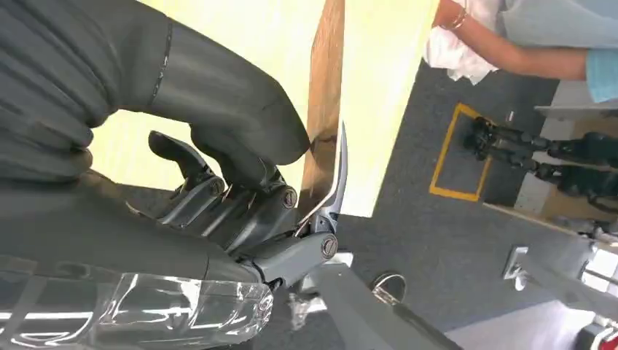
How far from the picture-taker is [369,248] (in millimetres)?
1773

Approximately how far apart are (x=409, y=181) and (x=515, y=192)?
4.507 feet

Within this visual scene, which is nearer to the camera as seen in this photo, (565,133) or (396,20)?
(396,20)

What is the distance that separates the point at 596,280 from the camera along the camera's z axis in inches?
170.67

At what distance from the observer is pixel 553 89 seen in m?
2.52

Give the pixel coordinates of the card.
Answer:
[333,170]

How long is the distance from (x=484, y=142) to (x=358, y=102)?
173.7cm

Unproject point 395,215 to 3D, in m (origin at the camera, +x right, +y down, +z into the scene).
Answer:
(0.496, 0.221, 1.830)

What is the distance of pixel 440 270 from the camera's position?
224.4cm

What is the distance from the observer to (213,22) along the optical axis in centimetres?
34.8

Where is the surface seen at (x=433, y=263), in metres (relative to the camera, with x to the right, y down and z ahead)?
(0.854, 0.597, 2.176)

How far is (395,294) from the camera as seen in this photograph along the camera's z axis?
1.97 metres

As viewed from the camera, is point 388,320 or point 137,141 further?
point 388,320

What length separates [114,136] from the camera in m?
0.32

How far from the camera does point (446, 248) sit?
222.2cm

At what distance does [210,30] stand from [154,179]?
17.8 centimetres

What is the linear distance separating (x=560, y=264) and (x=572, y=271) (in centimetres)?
59.5

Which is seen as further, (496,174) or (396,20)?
(496,174)
